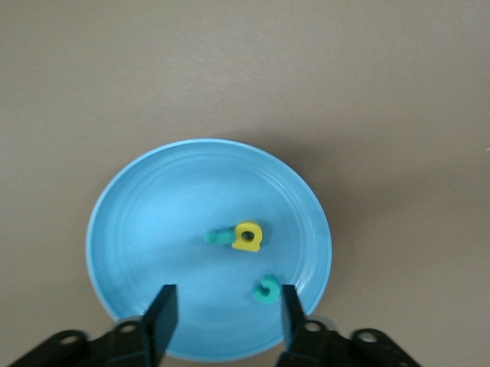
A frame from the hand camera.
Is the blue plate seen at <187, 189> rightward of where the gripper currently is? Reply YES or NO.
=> NO
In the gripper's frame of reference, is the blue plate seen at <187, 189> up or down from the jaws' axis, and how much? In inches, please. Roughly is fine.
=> 2 inches up
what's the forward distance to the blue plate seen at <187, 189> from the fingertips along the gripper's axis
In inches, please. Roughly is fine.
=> 3 inches
